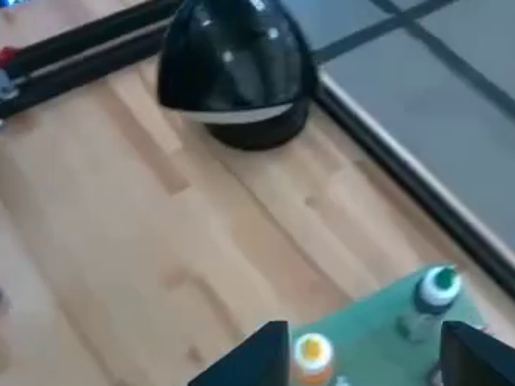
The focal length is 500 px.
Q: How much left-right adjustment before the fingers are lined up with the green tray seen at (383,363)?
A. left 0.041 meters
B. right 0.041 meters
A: B
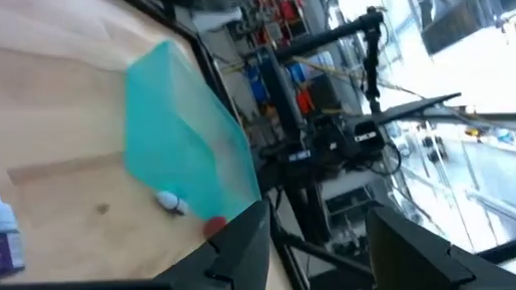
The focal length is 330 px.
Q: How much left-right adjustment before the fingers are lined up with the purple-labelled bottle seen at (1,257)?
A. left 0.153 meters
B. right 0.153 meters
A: A
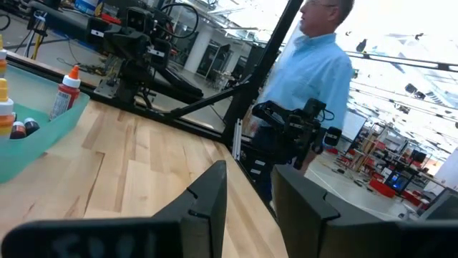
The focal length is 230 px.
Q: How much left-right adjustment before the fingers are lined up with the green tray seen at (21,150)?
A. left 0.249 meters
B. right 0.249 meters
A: A
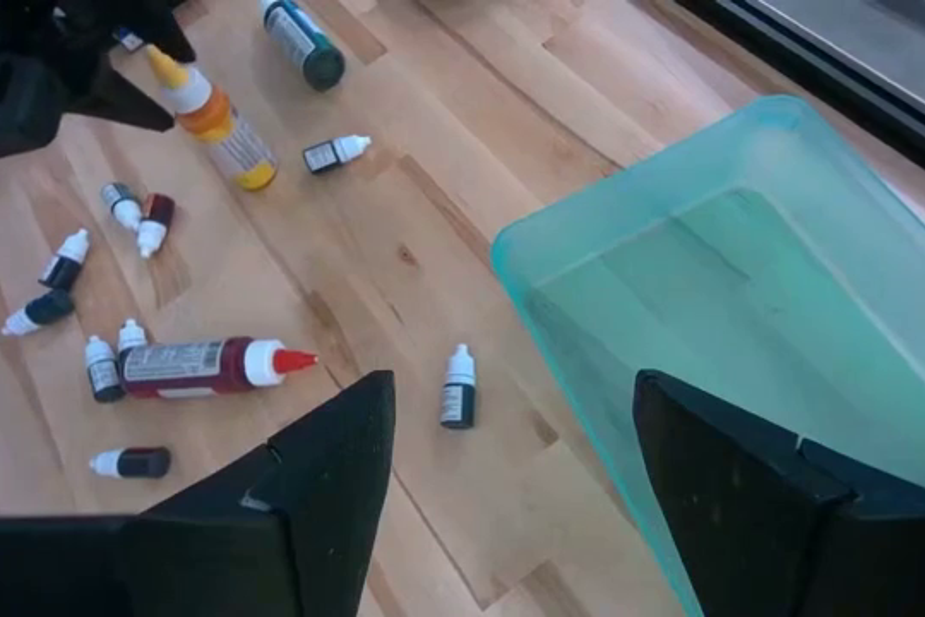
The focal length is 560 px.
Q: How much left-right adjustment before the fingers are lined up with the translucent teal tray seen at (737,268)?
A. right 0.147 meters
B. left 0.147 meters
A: A
